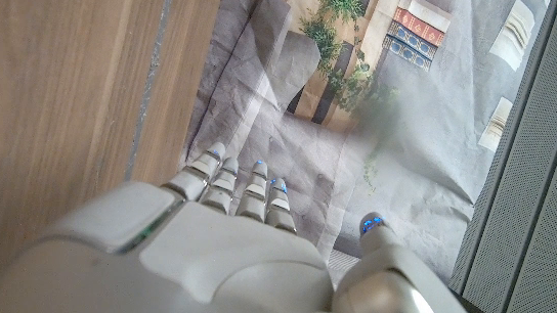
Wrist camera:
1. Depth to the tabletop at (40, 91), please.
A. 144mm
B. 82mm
A
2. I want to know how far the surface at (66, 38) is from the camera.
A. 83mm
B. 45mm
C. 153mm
C
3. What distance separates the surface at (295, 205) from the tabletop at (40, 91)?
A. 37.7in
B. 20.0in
B
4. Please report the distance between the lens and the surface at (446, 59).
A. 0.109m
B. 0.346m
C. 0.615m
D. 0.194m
C
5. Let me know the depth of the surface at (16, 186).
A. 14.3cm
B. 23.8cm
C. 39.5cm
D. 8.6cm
A
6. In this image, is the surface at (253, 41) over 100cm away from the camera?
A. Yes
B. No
B
